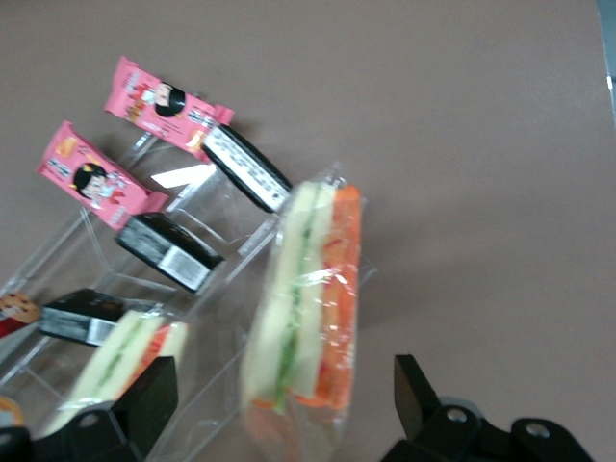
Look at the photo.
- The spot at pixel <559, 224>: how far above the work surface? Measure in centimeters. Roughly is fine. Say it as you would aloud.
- zero centimetres
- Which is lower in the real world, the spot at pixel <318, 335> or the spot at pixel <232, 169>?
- the spot at pixel <232, 169>
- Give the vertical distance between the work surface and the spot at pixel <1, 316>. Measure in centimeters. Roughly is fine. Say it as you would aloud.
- seven centimetres
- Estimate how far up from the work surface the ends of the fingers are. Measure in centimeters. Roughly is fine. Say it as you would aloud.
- twenty-six centimetres
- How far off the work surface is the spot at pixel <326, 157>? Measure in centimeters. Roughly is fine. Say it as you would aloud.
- zero centimetres
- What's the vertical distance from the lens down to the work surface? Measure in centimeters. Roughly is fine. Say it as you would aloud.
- forty-two centimetres
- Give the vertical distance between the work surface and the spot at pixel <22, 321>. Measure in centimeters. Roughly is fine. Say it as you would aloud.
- five centimetres
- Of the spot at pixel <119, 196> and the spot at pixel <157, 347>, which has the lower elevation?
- the spot at pixel <119, 196>
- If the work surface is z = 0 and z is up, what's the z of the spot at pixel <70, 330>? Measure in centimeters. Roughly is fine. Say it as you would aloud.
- fourteen centimetres
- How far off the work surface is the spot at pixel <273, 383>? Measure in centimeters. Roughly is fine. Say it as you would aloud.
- twenty-four centimetres
